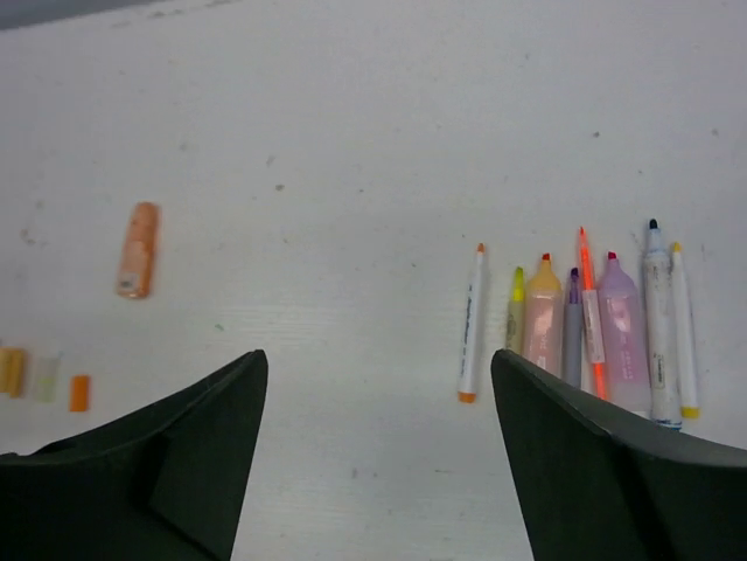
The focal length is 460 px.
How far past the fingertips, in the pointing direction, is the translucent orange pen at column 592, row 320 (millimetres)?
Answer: Roughly 95 mm
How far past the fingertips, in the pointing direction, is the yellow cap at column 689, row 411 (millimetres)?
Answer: Roughly 39 mm
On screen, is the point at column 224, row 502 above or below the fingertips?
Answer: Below
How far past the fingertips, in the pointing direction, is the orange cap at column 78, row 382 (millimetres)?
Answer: Roughly 105 mm
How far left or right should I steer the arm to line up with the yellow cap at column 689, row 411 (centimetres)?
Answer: Right by 19.1 cm
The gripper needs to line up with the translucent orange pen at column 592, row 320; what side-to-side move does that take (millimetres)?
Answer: Right by 139 mm
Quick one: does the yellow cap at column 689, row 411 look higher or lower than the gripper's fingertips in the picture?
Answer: Lower
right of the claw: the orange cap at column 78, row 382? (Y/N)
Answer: N
